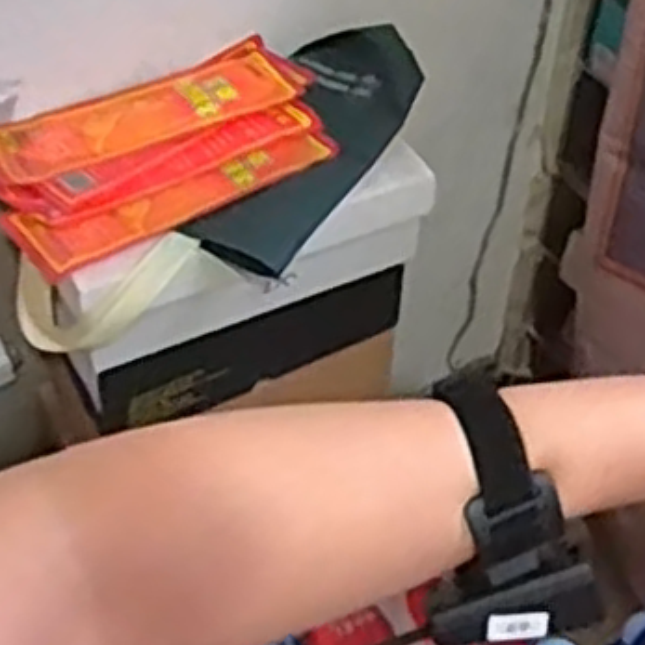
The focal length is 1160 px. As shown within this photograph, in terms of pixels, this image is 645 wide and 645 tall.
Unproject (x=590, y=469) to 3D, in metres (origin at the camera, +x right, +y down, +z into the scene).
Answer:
(0.100, 0.055, 0.435)

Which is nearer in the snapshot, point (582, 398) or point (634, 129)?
point (582, 398)

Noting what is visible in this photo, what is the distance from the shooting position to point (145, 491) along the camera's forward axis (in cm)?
39.3

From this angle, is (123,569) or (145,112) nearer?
(123,569)

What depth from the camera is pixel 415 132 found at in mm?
1387

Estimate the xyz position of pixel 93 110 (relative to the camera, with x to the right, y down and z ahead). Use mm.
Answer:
(-209, -194, 1059)

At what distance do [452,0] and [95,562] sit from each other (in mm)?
1009

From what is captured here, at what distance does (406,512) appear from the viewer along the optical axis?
1.375ft

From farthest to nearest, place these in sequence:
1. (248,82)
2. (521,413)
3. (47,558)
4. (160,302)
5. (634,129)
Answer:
1. (634,129)
2. (248,82)
3. (160,302)
4. (521,413)
5. (47,558)

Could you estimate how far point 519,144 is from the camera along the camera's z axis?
1513 mm

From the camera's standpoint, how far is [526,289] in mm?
1756

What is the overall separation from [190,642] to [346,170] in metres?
0.67

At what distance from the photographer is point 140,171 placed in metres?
1.01

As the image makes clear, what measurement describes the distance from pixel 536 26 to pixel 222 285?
58.8 centimetres

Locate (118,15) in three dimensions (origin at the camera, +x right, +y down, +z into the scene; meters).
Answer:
(-0.184, -0.276, 1.037)

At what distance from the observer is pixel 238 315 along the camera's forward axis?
3.445 ft

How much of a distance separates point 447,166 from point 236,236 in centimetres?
54.2

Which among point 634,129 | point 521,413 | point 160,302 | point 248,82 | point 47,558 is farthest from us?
point 634,129

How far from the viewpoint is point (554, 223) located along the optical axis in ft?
5.56

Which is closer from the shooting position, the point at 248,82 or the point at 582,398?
the point at 582,398

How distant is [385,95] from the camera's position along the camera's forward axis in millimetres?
1079

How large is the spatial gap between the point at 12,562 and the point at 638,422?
0.23 m

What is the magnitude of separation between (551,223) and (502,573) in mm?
1280
